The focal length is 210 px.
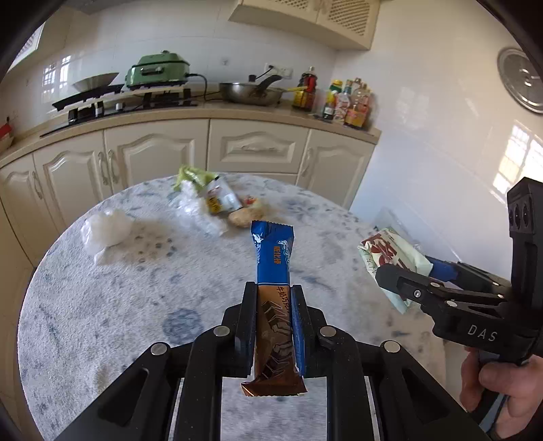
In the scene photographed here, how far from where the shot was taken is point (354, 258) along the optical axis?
0.927 feet

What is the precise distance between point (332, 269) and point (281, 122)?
66.8 cm

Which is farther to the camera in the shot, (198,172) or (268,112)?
(268,112)

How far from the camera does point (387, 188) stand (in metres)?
0.918

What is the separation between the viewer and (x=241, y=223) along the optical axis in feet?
0.916

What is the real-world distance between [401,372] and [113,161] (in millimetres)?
882

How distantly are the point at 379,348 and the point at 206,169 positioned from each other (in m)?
0.814

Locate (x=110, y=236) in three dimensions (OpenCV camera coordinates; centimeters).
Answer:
(-19.0, -0.1, 19.5)

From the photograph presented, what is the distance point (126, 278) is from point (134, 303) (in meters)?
0.035

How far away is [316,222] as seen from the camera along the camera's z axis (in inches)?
13.08

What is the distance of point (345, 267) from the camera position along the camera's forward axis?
0.265m

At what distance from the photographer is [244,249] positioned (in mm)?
259

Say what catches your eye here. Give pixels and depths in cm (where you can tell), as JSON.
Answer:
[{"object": "round table", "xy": [101, 321], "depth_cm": 14.3}, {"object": "clear plastic bag", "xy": [196, 213]}, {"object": "green cooker", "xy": [157, 70]}, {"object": "crumpled white bag", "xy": [105, 230], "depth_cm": 18.6}]

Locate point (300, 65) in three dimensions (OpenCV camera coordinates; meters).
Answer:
(0.176, -1.078, 1.003)

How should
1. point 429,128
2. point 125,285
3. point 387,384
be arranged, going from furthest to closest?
point 429,128 > point 125,285 > point 387,384

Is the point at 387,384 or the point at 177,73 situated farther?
the point at 177,73

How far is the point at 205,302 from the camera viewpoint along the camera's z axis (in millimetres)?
192

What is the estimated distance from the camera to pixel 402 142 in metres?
0.778
